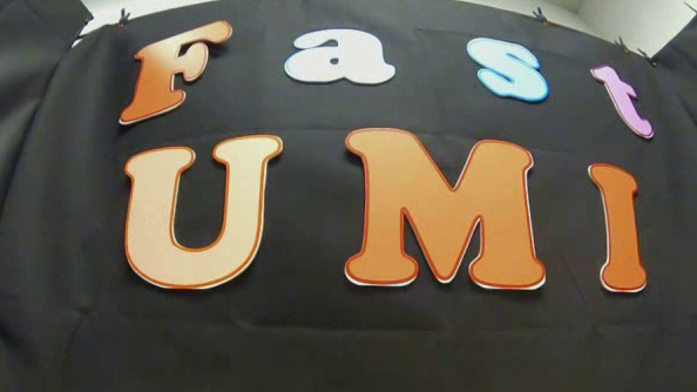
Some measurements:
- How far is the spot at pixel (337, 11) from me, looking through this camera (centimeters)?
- About 63.8cm.
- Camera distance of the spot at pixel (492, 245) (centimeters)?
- About 43.5cm.
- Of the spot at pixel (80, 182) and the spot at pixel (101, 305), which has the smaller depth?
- The spot at pixel (101, 305).
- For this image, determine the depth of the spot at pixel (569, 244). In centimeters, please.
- About 44.6cm.
